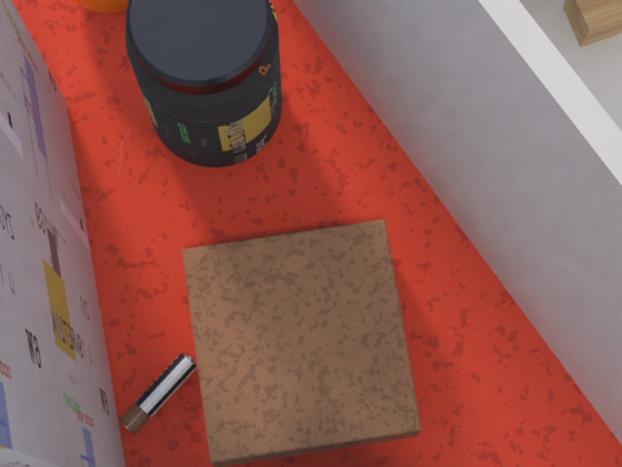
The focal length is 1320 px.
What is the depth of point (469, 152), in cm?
57.2
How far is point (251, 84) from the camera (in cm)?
57.3
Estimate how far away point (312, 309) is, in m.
0.61
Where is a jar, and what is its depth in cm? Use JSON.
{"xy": [207, 75], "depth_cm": 55.4}
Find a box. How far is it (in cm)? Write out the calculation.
Location: (300, 343)
Endpoints: (284, 234), (316, 452)
Size in the image = √((316 - 284)² + (452 - 234)²) = 220 px
Physical size ≈ 10.2 cm
Depth = focal length · physical size / size in the image = 1320 · 10.2 / 220 = 61.2 cm
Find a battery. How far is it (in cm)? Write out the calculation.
Location: (158, 393)
Endpoints: (126, 427), (191, 357)
Size in the image = √((191 - 126)² + (427 - 357)²) = 96 px
Physical size ≈ 4.5 cm
Depth = focal length · physical size / size in the image = 1320 · 4.5 / 96 = 61.9 cm
